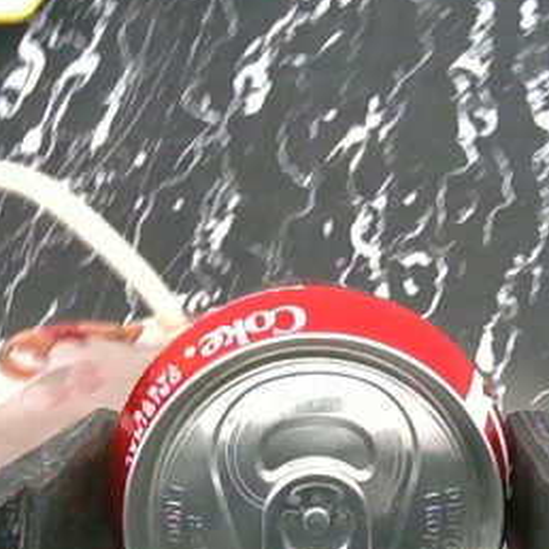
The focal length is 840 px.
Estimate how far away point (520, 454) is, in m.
0.14
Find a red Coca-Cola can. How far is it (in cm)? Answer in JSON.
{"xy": [313, 464], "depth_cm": 12.7}
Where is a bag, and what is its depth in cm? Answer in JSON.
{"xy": [26, 373], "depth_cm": 36.9}
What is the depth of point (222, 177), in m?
0.57
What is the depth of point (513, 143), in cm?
58.4
